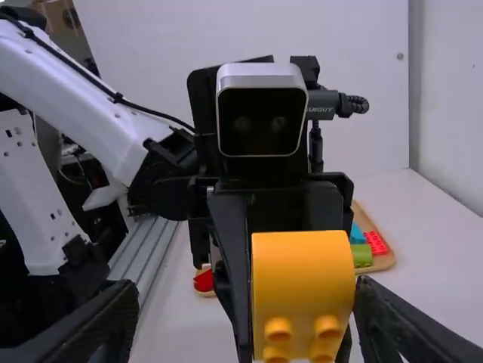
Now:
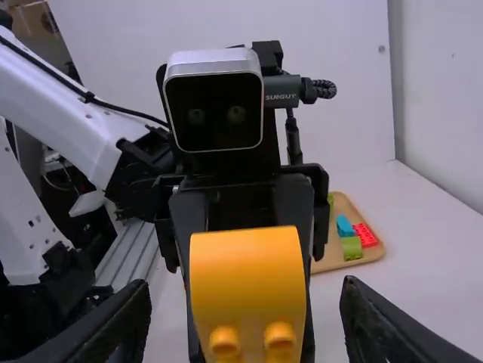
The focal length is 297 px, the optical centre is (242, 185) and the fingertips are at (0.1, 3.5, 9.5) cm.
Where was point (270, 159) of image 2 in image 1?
[298, 166]
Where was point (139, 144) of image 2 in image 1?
[163, 144]
